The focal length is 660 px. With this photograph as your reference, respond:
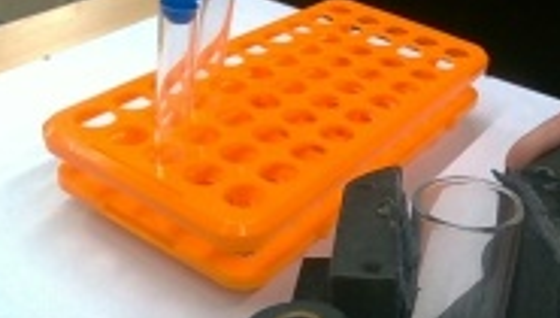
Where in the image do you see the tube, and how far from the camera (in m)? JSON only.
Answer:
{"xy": [458, 292], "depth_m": 0.087}

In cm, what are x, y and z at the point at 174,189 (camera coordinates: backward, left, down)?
(-27.9, 4.2, 1.3)

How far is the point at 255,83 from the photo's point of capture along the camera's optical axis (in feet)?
1.180

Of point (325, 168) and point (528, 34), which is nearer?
point (325, 168)

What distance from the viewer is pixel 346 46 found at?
40.3 centimetres

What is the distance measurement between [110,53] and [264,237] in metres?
0.267

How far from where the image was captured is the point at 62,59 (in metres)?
0.478

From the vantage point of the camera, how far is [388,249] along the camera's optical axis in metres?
0.081

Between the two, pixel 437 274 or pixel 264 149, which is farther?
pixel 264 149

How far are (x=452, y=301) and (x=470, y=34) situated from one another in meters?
1.103

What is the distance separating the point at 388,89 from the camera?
1.182ft

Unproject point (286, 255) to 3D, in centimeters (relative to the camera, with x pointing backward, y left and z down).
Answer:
(-28.8, -0.3, 4.2)

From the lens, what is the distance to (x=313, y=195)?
0.289 meters

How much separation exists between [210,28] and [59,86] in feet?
0.555

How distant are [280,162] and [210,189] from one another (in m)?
0.035

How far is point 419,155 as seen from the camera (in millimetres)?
388

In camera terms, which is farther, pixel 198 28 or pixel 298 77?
pixel 298 77

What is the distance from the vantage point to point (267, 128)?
322mm
